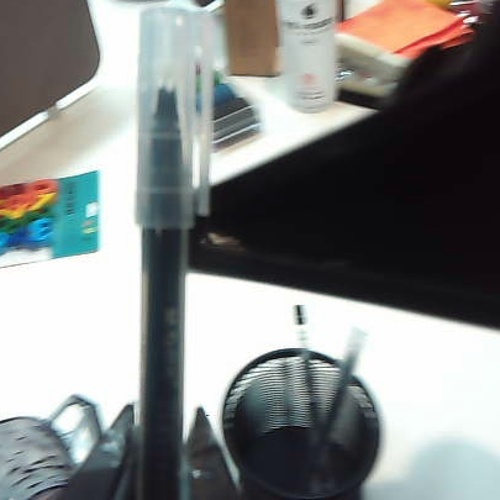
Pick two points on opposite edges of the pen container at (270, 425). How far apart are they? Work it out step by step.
Actual size ≈ 8.7 cm
Edges: (222, 424), (378, 424)
Size in pixels = 378 - 222 = 156 px
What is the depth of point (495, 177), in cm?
9.2
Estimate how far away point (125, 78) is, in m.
0.819
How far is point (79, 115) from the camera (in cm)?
75.8
